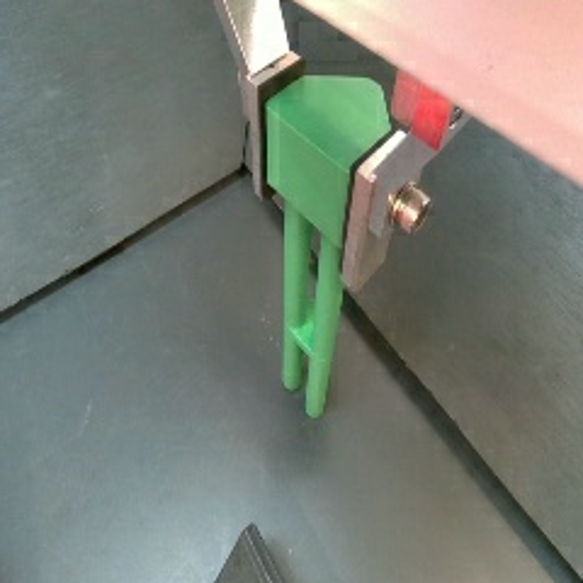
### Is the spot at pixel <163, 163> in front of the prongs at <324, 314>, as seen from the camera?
no

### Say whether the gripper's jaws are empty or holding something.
holding something

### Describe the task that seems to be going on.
A gripper is holding a green two-pronged object above a dark grey surface, perhaps to move or place it.

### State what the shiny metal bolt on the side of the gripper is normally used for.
fastening parts together

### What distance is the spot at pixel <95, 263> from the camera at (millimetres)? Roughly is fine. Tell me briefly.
About 300 millimeters.

